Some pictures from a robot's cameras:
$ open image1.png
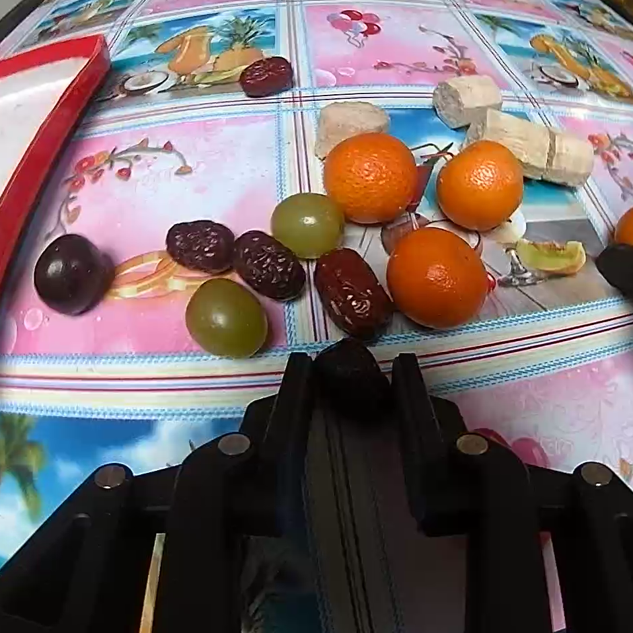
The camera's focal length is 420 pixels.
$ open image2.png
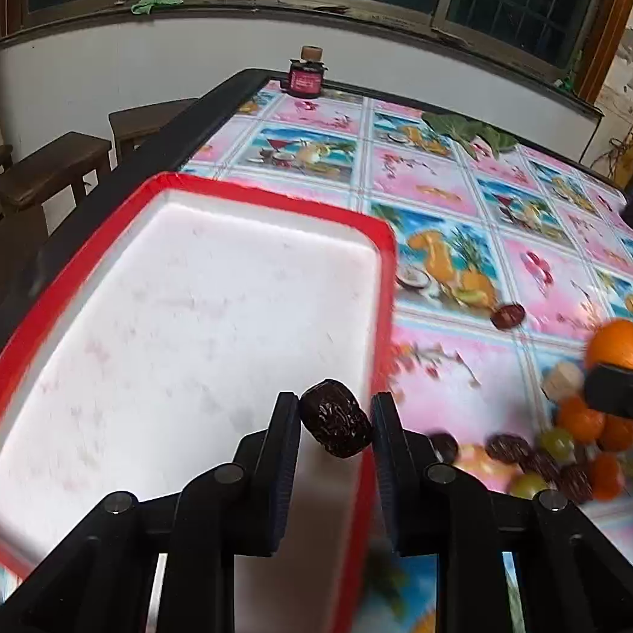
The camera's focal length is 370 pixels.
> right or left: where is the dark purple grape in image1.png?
Left.
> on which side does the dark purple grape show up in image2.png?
Right.
